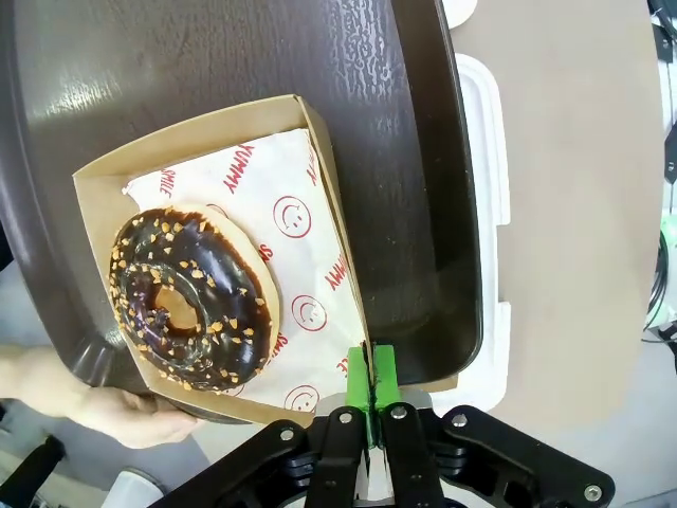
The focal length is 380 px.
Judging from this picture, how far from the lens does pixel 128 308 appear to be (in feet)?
0.516

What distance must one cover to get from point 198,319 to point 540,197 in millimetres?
385

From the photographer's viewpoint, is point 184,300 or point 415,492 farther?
point 184,300

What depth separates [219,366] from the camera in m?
0.155

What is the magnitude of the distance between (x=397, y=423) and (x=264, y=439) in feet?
0.121

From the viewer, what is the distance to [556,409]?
20.37 inches

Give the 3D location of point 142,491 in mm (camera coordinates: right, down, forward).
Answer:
(-1441, 1714, 2197)

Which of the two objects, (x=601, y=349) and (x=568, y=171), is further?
(x=601, y=349)

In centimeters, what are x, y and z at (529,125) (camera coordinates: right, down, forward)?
(20.6, -14.3, 35.9)

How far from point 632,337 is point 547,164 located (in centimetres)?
32.0

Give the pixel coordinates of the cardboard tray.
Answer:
(160, 158)

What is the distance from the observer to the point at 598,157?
14.21 inches

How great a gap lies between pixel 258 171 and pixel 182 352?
0.278 feet

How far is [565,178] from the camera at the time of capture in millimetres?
377

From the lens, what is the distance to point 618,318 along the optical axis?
44.1 cm

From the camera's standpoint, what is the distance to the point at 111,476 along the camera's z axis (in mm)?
2451

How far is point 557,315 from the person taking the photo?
448mm

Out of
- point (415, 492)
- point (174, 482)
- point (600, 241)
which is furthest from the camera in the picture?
point (174, 482)
